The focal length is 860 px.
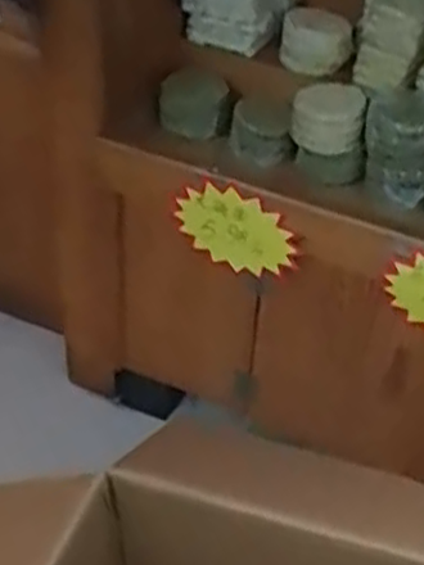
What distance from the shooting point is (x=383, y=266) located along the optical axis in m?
1.296

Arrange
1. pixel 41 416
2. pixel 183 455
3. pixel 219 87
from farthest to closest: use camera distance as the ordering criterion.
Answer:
1. pixel 41 416
2. pixel 219 87
3. pixel 183 455

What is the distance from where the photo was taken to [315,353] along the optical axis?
1499mm

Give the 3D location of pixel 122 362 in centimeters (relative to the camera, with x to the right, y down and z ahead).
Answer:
(-17.5, 15.8, 174.0)

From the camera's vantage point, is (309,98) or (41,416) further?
(41,416)

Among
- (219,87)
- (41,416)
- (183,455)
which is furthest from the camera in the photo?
(41,416)

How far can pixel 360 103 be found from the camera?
130.2cm

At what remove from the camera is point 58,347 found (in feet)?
6.275

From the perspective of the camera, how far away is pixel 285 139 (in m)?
1.415

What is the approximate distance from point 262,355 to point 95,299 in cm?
40.0

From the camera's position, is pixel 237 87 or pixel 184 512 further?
pixel 237 87

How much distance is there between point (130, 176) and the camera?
1450 mm

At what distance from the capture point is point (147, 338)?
1686 mm

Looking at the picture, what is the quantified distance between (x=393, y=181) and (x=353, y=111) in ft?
0.433

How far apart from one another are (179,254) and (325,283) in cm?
26.6

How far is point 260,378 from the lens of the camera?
161.1 cm

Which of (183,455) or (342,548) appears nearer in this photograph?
(342,548)

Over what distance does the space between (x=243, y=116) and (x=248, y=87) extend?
0.169ft

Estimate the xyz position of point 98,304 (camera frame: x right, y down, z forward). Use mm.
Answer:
(-229, 44, 1784)

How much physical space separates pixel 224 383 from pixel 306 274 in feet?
1.265

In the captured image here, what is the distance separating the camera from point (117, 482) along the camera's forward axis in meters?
0.586

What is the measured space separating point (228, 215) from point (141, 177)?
175mm

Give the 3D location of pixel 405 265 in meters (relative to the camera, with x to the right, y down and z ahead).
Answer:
(0.286, -0.025, 1.245)
